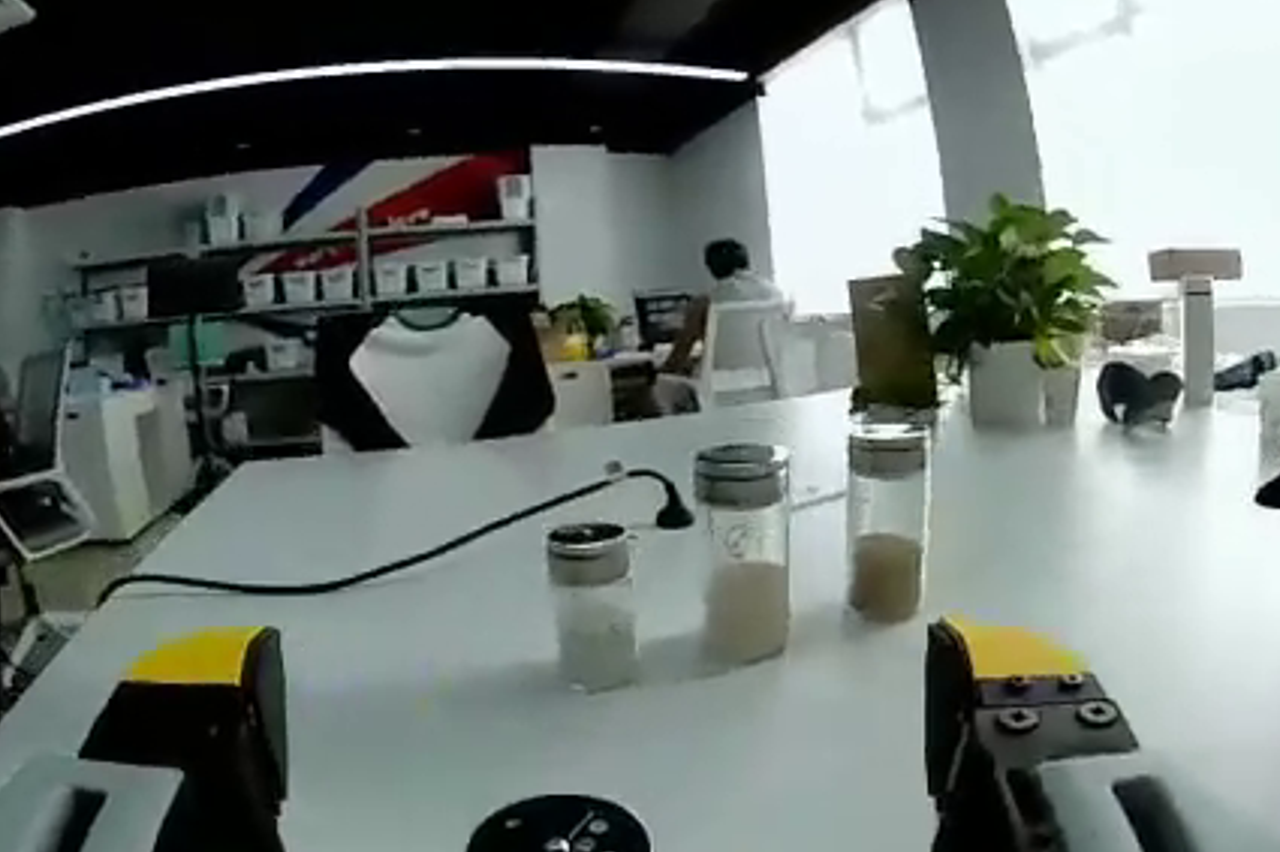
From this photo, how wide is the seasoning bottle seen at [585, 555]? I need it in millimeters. Roughly 41 mm.
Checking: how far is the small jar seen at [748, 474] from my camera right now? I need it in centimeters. Roughly 32.3 cm.
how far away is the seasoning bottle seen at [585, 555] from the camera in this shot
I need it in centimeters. Roughly 31.0 cm.
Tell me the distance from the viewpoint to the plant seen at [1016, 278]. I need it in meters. Roughly 0.799 m.
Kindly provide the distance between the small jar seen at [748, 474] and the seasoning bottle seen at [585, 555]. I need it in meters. Roughly 0.094 m.
